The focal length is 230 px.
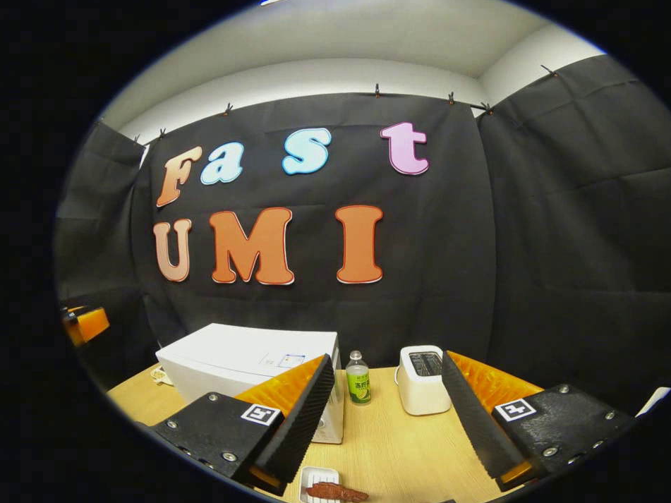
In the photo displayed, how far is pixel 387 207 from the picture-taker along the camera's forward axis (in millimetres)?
801

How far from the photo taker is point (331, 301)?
81.2 cm

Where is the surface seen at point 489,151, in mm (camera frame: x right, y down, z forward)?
(686, -553, 772)

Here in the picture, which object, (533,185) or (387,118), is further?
(387,118)

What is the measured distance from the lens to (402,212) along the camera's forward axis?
2.629ft

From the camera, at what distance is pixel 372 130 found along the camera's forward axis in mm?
804

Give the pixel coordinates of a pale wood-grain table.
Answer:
(395, 449)

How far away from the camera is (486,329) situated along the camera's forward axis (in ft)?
2.500

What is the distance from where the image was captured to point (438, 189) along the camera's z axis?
787mm

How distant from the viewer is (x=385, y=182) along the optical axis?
2.625ft

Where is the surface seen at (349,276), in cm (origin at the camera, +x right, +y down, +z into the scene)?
(5.0, 10.4, 80.4)

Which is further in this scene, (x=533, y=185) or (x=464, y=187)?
(x=464, y=187)

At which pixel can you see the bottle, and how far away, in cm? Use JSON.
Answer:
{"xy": [357, 379], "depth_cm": 48.8}

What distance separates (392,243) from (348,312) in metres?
0.333

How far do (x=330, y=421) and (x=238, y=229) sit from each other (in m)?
0.763

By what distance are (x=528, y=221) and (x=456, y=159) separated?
1.398 feet

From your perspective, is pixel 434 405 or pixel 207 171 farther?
pixel 207 171

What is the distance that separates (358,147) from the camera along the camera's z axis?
80.1 centimetres

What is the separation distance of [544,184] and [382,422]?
1.024 m
